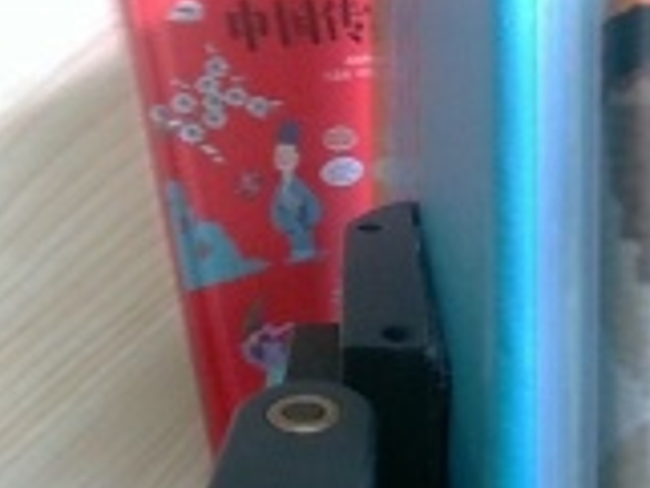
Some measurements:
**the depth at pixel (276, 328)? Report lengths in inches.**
12.1

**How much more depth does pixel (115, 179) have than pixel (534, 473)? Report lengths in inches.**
9.3

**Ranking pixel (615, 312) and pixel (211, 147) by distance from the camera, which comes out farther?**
pixel (211, 147)

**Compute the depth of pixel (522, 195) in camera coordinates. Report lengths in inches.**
2.4

